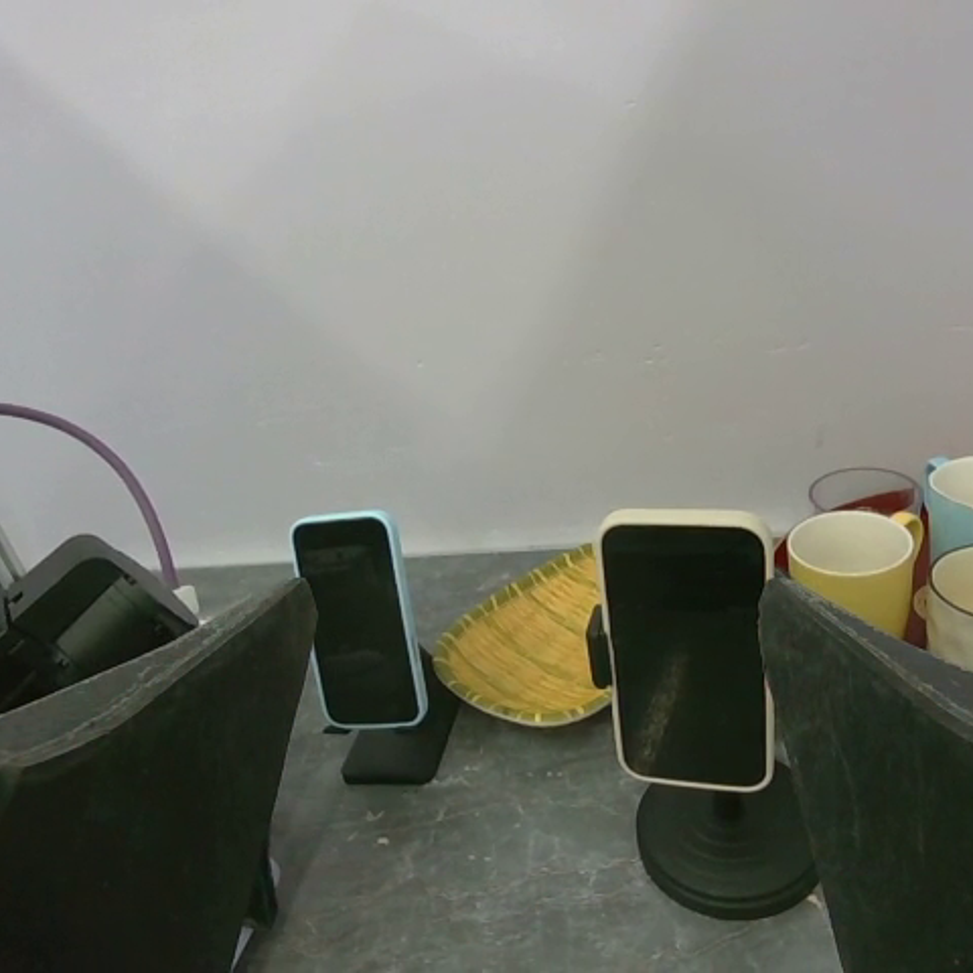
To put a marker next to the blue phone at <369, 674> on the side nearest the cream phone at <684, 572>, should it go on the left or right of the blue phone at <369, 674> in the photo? Right.
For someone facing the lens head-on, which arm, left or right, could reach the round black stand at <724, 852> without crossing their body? Left.
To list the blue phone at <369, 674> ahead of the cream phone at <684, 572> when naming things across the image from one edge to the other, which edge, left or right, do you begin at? Left.
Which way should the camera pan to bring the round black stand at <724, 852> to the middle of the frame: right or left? Right.
